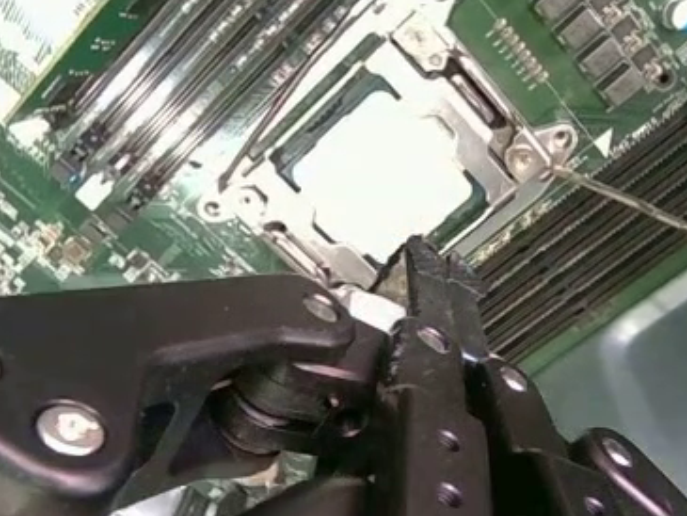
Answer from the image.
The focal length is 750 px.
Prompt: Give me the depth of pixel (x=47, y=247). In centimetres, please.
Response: Close to 24.9 cm.

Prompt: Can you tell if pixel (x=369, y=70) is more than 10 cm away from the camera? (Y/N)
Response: Y

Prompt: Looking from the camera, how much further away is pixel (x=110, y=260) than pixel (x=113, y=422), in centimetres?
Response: Estimated 17.8 cm.

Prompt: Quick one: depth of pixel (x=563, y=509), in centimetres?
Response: Its depth is about 8.6 cm.

